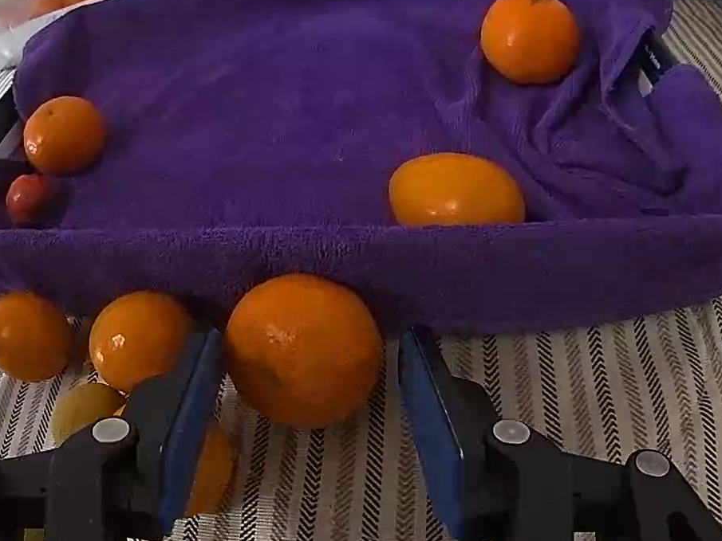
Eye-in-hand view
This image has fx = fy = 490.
Question: To make the larger orange at 25,333's bounding box enclose the orange fruit at 305,344 as well, do you extend it on the right or left side?
Answer: right

Question: If x increases rightward in the image, is the image x of the larger orange at 25,333 minus the image x of the orange fruit at 305,344 positive or negative?
Answer: negative

